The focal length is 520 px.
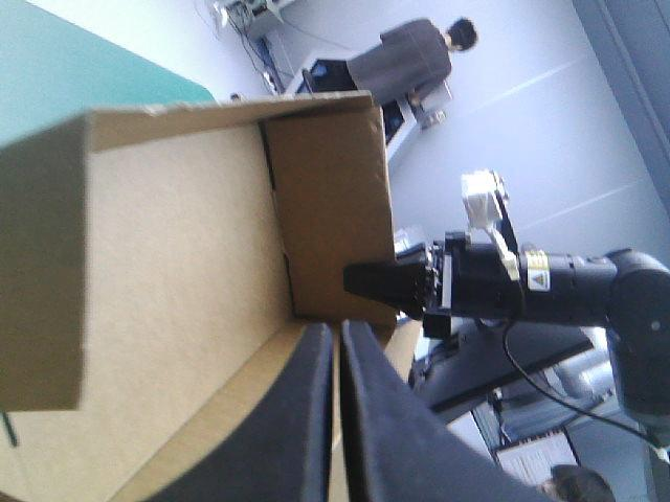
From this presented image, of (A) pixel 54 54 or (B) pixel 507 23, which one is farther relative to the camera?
(B) pixel 507 23

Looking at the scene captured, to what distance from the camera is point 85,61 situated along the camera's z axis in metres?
0.531

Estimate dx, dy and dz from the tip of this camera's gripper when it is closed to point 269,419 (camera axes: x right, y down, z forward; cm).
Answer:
(-1.1, -0.2, -4.2)

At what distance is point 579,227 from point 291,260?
2.773m

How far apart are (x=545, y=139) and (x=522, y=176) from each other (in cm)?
22.9

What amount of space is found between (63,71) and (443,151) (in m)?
2.707

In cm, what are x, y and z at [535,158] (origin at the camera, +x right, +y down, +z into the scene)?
(113.2, -37.2, 288.8)

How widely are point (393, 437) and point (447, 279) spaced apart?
0.320 metres

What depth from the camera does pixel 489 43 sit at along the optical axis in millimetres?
2917

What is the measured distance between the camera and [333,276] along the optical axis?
423 mm

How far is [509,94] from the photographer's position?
9.541 feet

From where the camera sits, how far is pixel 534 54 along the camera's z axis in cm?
286.1

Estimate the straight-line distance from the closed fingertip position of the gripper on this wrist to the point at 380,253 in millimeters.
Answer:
283

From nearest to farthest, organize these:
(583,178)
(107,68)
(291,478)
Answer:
(291,478), (107,68), (583,178)

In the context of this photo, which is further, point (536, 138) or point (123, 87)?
point (536, 138)

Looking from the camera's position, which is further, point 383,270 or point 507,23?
point 507,23

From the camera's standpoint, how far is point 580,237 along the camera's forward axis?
9.315ft

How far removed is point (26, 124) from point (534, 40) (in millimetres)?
2930

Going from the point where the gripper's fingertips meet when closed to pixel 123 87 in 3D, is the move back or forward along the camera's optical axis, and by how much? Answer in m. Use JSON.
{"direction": "forward", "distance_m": 0.457}

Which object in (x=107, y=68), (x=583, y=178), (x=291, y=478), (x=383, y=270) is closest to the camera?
(x=291, y=478)

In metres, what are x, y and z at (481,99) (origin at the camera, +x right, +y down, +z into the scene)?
(0.849, -0.714, 2.950)

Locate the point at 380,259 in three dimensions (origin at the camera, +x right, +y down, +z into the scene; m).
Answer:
(0.038, 0.027, 0.401)

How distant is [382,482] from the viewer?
0.200 ft

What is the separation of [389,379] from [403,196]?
10.073ft

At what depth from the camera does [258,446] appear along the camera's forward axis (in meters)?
0.071

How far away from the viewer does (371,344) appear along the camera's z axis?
0.339 feet

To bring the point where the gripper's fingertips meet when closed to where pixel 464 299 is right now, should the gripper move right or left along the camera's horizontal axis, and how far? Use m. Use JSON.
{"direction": "right", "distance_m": 0.097}
